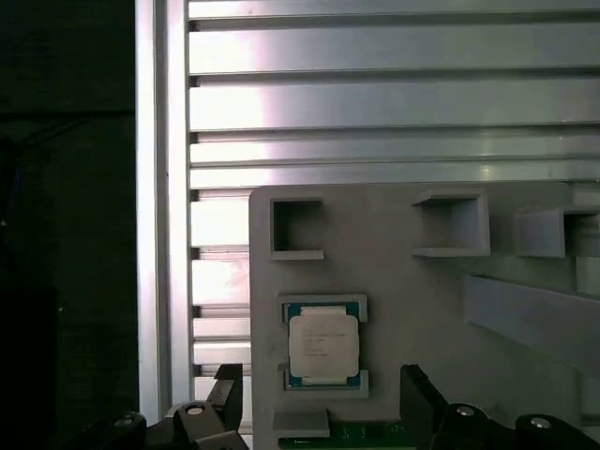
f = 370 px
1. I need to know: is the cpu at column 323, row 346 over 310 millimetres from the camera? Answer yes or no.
no
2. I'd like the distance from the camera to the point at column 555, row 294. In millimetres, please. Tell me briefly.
The depth is 158 millimetres.
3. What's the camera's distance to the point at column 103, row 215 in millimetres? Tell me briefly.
Roughly 1089 millimetres.
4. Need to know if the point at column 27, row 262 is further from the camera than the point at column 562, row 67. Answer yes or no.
yes
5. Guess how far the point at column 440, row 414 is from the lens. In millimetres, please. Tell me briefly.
The depth is 110 millimetres.
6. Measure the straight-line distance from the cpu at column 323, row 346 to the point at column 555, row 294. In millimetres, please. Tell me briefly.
Somewhere around 127 millimetres.
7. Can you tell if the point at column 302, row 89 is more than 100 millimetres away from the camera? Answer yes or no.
yes
